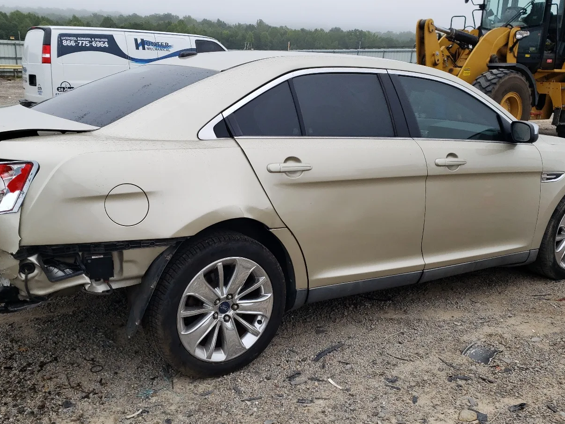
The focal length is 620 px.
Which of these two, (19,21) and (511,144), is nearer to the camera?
(511,144)

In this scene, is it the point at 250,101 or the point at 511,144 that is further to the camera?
the point at 511,144

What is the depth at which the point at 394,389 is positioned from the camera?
3214mm

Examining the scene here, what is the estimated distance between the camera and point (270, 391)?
3.15 metres

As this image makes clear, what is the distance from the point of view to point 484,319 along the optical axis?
4163 millimetres

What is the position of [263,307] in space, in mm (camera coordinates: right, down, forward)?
(-102, 510, 3264)

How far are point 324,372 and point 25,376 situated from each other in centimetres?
157

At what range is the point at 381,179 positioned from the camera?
11.8 ft

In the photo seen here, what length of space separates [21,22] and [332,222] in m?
46.1

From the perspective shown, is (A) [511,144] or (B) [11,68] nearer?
(A) [511,144]

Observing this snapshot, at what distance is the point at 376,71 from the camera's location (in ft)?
12.6

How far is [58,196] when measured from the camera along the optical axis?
2.61 metres

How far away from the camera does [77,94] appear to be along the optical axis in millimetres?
3738

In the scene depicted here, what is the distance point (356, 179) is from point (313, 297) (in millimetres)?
709

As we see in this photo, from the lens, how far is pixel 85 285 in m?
2.76

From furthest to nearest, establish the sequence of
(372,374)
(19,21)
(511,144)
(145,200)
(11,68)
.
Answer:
1. (19,21)
2. (11,68)
3. (511,144)
4. (372,374)
5. (145,200)

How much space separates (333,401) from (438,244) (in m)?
1.39

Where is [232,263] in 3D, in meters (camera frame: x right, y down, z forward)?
(-0.25, 0.26, 3.11)

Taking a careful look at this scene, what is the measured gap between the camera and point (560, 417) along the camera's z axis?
301 cm

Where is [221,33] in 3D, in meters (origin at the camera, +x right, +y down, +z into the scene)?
(-3.06, -8.90, 30.99)

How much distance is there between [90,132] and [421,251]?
7.02 ft

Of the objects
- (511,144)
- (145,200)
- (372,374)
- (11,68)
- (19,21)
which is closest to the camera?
(145,200)

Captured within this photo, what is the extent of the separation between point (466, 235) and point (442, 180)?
18.8 inches
